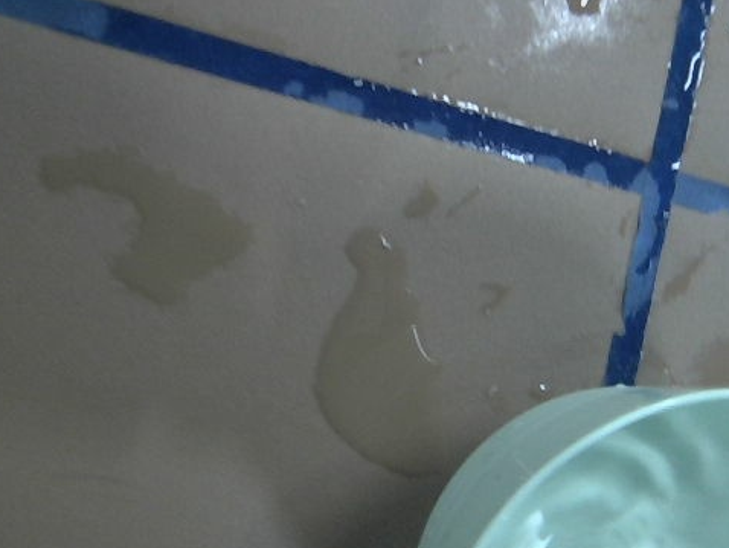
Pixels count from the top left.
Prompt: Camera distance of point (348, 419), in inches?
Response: About 8 inches

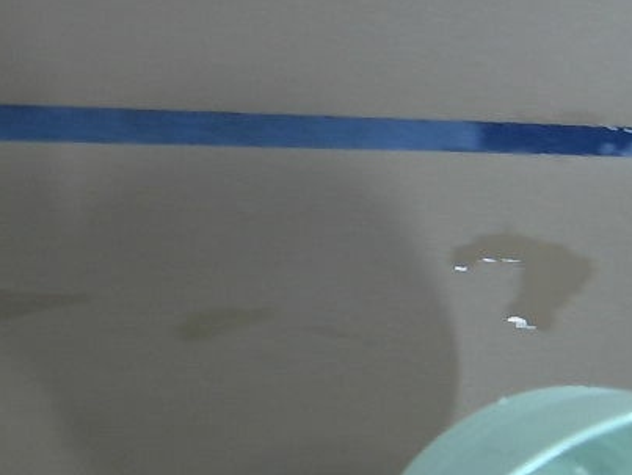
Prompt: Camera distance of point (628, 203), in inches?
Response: About 10 inches

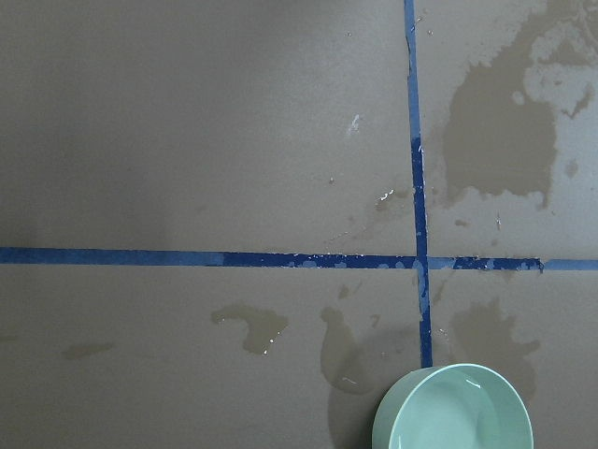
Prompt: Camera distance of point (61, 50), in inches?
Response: About 11 inches

